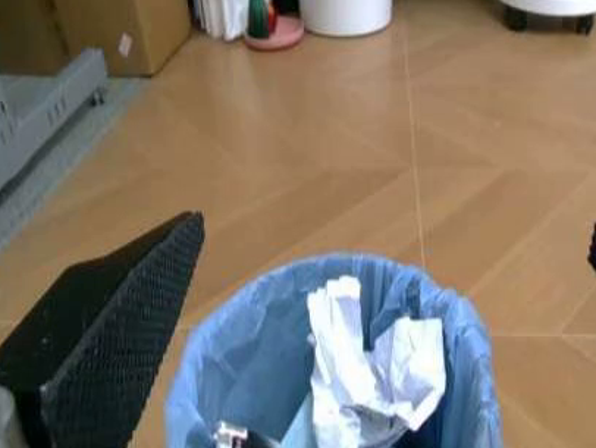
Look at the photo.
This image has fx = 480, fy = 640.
Give an estimate of the distance between the trash bin at (333, 412) and the surface at (548, 144). (in centimeters) Return JSON. -> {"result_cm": 93.0}
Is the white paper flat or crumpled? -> The white paper is crumpled.
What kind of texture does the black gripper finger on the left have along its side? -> It has a fine, ridged or bumpy texture.
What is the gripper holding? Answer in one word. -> Nothing
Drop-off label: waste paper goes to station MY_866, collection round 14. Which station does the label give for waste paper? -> The label gives station MY_866 for waste paper.
the depth at the surface at (548, 144)? (in centimeters) Return JSON. -> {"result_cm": 106.8}
Give me the depth of the trash bin at (333, 412). (in centimeters) Return JSON. -> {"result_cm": 38.0}
